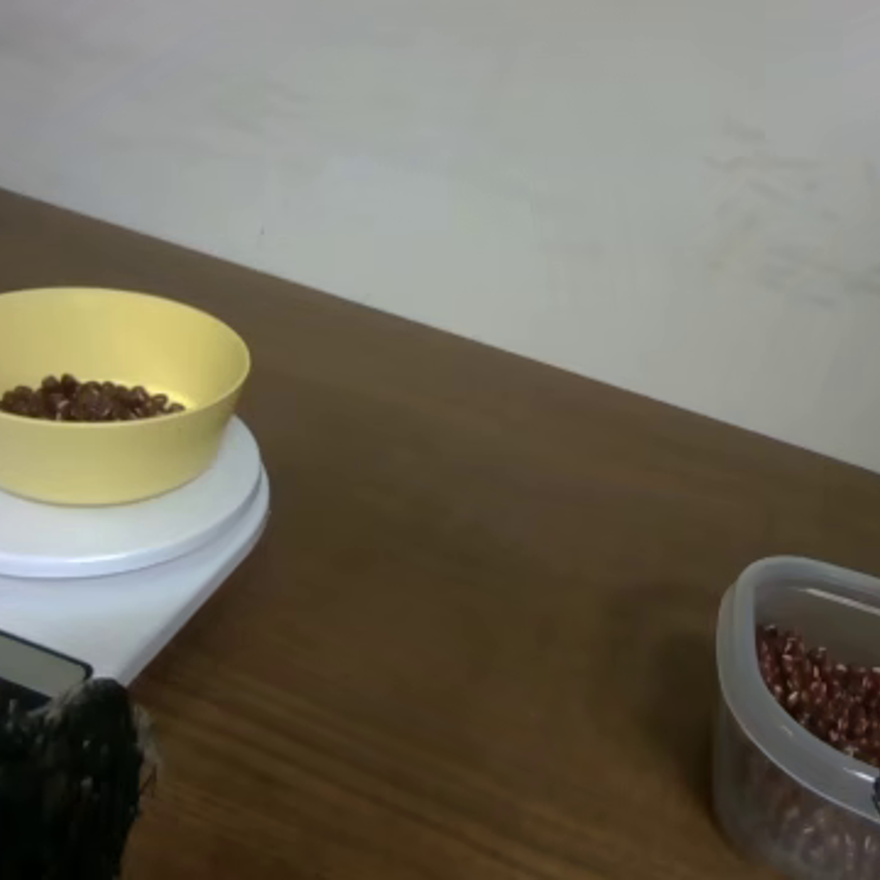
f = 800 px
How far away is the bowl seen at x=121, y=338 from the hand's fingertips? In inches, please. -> 13.5 inches.
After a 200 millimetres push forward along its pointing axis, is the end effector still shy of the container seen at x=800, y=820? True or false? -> False.
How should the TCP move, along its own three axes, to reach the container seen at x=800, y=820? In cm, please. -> Right: 9.0 centimetres / down: 15.0 centimetres / forward: 11.2 centimetres.
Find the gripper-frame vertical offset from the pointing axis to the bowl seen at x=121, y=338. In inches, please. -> Down: 1.6 inches.
